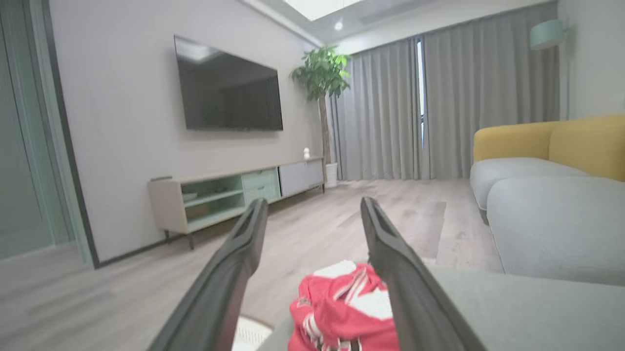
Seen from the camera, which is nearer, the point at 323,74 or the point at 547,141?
the point at 547,141

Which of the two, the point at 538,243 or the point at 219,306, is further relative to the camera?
the point at 538,243

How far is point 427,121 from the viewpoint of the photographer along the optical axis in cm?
347.2

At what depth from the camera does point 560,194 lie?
87.5cm

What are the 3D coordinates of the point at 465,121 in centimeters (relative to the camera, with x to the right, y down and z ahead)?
(209.7, -89.1, 323.4)

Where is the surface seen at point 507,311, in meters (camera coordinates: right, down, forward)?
(0.276, 0.180, 0.327)

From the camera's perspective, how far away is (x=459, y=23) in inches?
119.90

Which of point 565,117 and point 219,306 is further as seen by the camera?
point 565,117

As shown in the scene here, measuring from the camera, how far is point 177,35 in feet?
5.914

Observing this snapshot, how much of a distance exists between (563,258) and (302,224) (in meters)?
1.681

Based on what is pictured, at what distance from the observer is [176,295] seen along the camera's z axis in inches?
44.72

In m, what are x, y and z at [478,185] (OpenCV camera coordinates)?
(1.227, 0.001, 1.742)

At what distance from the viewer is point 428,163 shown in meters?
3.539

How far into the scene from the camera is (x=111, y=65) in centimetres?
155.1

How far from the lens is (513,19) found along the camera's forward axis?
2.796 m

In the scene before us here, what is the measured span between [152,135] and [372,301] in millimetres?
2020

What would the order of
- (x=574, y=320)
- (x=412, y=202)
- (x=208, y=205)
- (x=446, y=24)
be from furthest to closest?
(x=446, y=24), (x=412, y=202), (x=208, y=205), (x=574, y=320)

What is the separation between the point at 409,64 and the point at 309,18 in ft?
5.134

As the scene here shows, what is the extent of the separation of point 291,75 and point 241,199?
199.2 centimetres

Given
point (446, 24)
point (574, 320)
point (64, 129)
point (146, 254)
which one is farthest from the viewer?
point (446, 24)

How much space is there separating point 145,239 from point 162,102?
1.064 m

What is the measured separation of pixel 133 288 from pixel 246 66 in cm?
213.2

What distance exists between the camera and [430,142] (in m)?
3.491
